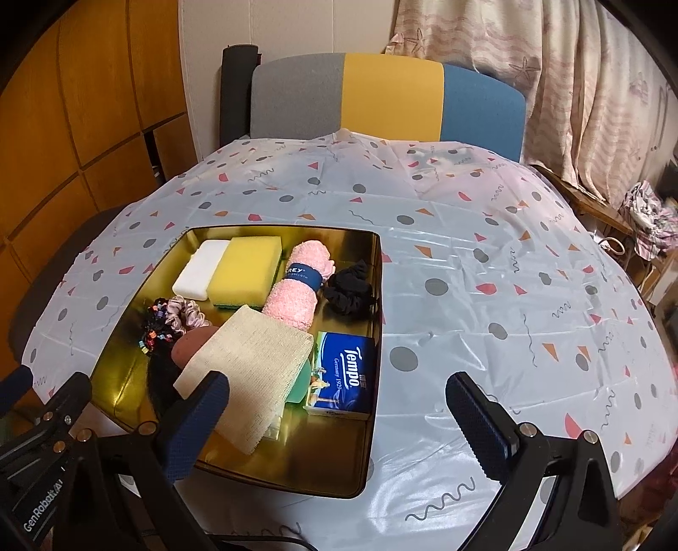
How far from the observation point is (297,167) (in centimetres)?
56.7

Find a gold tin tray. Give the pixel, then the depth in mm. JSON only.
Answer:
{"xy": [127, 369], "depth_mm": 221}

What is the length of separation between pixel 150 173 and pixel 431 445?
137.5cm

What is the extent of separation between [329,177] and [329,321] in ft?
1.332

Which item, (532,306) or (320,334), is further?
(532,306)

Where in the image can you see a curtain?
(572, 85)

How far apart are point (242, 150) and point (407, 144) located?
561 millimetres

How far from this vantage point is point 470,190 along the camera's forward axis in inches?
21.76

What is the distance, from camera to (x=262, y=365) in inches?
7.26

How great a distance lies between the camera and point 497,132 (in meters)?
0.727

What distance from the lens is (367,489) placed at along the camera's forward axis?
16.8cm

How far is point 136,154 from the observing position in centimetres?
75.4

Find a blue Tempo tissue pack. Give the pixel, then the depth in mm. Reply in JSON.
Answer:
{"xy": [345, 373], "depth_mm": 208}

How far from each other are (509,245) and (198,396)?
505 mm

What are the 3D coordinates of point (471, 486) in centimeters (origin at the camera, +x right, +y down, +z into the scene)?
(11.8, 16.7, 16.0)

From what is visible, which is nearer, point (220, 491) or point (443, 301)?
point (220, 491)

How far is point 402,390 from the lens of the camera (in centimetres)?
22.7

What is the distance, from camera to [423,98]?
0.712 metres

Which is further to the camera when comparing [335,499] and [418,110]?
[418,110]

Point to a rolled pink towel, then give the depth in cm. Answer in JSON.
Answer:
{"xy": [299, 284], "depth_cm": 25.9}

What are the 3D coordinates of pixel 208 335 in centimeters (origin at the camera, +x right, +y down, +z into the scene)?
(-11.8, 3.6, 21.7)

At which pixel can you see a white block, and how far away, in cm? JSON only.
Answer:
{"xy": [198, 269], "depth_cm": 30.3}

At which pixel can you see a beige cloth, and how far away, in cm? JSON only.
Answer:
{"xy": [250, 373], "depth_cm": 18.0}
